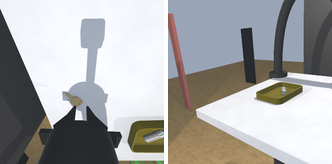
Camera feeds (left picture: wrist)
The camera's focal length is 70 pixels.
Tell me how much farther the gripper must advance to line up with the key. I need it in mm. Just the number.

31

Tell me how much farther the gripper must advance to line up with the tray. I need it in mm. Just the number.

26

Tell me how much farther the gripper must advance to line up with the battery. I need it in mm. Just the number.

15

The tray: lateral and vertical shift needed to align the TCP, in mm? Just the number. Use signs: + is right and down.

169, 145

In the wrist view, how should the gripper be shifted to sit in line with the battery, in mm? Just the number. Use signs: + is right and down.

187, 109

